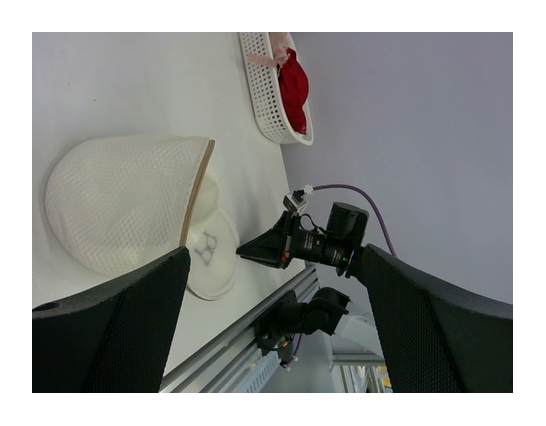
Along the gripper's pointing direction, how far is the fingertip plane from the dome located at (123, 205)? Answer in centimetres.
11.2 centimetres

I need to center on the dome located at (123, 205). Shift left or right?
Left

